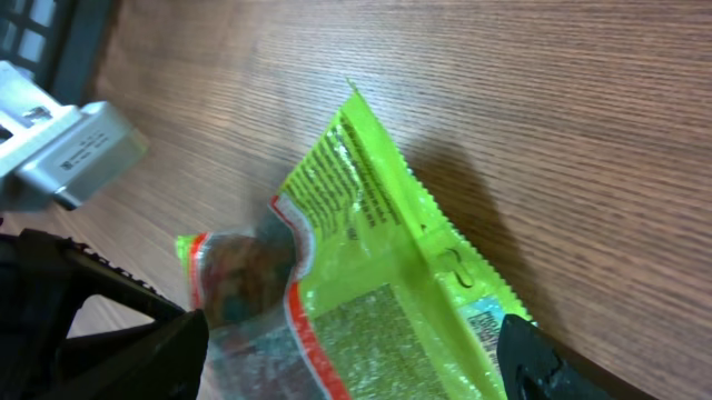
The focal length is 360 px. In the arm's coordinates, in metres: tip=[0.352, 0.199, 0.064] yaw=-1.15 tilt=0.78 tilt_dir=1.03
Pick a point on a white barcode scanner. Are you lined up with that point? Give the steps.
White barcode scanner: at (70, 146)
Spot straight below the gripper: (436, 306)
Gap right in the image ≈ -0.108 m
Gap up in the image ≈ 0.060 m
Image right, in the arm's axes = (cos(yaw), sin(yaw)) = (cos(-1.15), sin(-1.15)) = (0.408, -0.913)
Image up, in the arm's axes = (-sin(yaw), cos(yaw)) = (0.913, 0.408)
Move = gap right * image right + gap up * image up = -0.108 * (0.408, -0.913) + 0.060 * (0.913, 0.408) = (0.011, 0.123) m
Target = tip + move = (0.352, 0.199) + (0.011, 0.123) = (0.363, 0.322) m
Length of the move = sqrt(0.011^2 + 0.123^2) = 0.123 m
Lined up (within 0.02 m)? 0.123 >= 0.02, so no
